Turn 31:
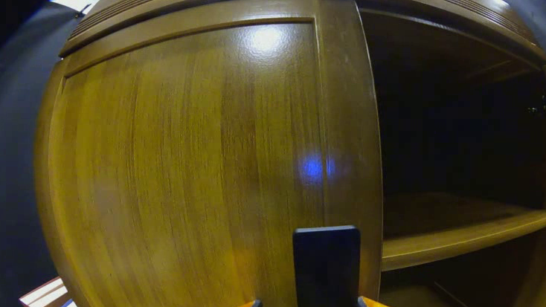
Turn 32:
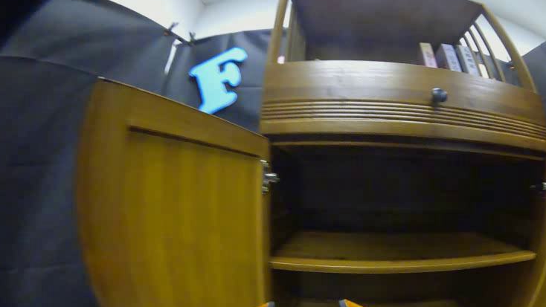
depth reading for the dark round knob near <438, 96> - 0.293 metres
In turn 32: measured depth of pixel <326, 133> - 0.340 metres
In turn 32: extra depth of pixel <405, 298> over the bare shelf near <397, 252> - 0.197 metres
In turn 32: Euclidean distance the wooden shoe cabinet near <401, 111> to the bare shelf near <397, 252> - 0.284 metres
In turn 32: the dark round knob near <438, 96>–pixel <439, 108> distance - 0.023 metres
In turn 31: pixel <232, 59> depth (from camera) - 0.133 metres
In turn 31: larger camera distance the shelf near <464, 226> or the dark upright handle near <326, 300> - the shelf
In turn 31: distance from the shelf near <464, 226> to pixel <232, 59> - 0.226 metres
